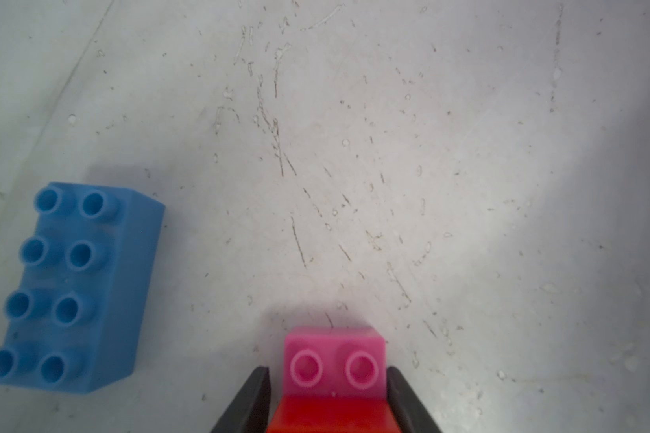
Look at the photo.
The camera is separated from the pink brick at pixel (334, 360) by 9 centimeters.
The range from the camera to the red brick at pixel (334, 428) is 7 centimeters.
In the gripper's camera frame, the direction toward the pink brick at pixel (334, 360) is up.
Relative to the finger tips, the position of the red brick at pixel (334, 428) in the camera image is lower.
